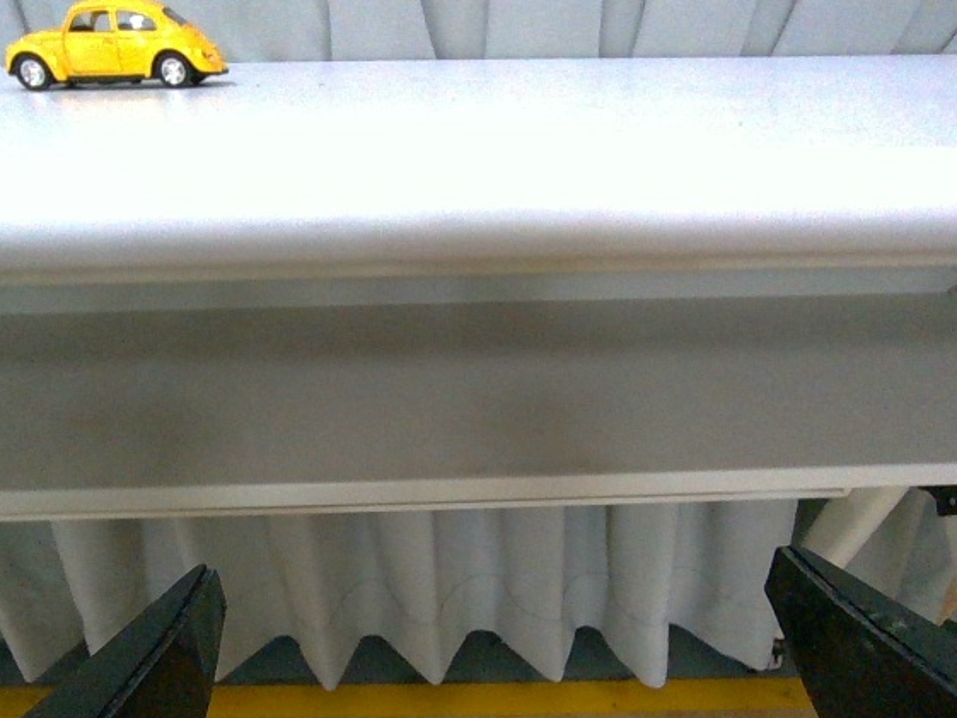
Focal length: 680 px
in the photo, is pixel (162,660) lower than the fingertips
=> Yes.
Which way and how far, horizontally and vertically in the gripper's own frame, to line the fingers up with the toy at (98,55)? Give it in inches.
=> It's 7.9 in left and 2.2 in up in the gripper's frame.
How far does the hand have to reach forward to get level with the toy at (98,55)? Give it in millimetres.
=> 386 mm.
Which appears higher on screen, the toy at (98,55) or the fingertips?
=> In the picture, the toy at (98,55) appears higher than the fingertips.
